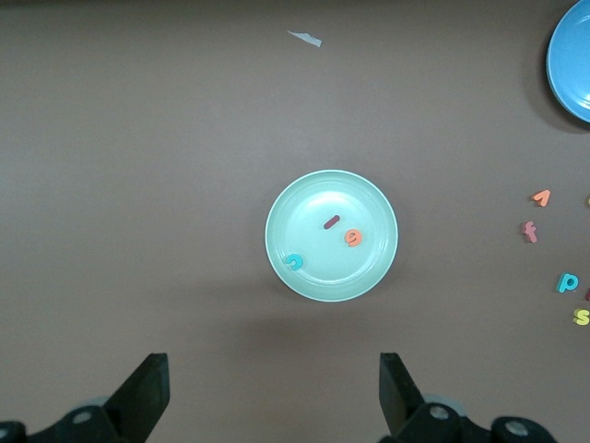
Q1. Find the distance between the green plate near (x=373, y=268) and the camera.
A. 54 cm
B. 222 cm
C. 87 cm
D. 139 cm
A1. A

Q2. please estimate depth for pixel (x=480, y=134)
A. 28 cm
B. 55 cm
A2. B

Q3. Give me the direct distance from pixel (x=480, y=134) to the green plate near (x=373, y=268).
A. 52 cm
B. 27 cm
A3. B

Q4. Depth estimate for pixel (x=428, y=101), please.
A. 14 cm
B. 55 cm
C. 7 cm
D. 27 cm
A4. B

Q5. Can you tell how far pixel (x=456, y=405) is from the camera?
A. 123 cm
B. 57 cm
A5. B

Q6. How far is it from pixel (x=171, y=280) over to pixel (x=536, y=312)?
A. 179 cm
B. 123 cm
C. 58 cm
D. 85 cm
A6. C

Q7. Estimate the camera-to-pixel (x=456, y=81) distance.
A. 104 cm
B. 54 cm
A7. B

